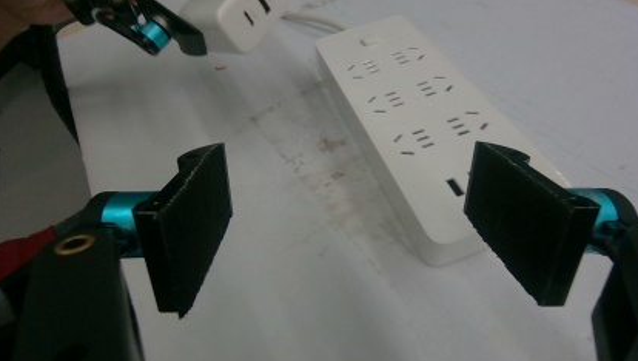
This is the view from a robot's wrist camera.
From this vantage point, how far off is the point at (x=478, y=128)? Looks like 212 millimetres.
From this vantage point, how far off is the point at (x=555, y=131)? Looks like 238 millimetres.
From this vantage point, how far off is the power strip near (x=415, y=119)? Looks like 224 millimetres.
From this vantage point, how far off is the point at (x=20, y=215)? Looks like 1282 millimetres.
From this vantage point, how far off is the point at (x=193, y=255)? Looks like 85 millimetres.
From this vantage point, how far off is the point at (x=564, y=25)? Looks like 309 millimetres.
